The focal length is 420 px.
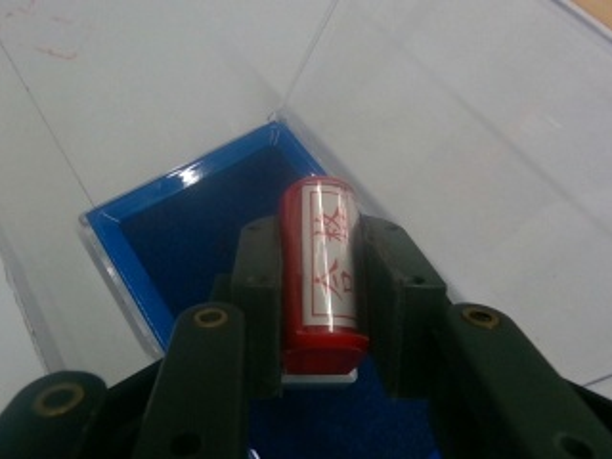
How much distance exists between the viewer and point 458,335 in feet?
0.222

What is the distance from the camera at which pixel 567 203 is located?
189 mm

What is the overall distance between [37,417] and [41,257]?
0.110 metres

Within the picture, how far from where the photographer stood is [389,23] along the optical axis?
22.9cm

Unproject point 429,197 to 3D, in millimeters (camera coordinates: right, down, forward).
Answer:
(52, -13, 180)

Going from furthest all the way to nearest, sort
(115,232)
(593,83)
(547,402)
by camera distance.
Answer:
1. (593,83)
2. (115,232)
3. (547,402)

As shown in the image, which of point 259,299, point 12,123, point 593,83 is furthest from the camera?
point 593,83

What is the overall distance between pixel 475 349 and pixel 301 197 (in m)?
0.051

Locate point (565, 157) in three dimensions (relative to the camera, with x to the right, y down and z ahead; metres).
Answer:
(0.121, -0.034, 0.202)

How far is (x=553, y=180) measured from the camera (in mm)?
194

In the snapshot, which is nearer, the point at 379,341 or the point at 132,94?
the point at 379,341

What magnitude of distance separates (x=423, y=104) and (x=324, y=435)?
0.508ft

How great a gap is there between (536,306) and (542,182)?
6.1cm

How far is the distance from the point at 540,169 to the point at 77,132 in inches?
8.10

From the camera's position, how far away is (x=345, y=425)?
121mm

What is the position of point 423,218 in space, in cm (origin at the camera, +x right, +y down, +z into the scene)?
(4.8, -0.4, 17.5)

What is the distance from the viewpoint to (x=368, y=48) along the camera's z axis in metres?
0.217

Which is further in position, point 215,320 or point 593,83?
point 593,83

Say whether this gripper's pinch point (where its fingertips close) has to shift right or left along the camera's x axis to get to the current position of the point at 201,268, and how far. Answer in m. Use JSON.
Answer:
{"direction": "left", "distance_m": 0.037}

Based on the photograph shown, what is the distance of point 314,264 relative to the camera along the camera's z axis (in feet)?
0.300

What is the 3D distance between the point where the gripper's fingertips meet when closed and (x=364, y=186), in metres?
0.074

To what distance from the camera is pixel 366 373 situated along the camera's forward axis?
5.06 inches

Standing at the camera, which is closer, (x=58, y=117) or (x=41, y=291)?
(x=41, y=291)

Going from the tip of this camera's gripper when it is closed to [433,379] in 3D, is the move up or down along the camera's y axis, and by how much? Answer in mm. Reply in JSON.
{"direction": "down", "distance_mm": 19}

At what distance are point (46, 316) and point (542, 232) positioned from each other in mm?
195

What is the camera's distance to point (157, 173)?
0.166 meters

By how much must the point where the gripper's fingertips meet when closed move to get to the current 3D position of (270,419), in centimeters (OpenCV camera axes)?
(-1.3, 4.6, 0.6)
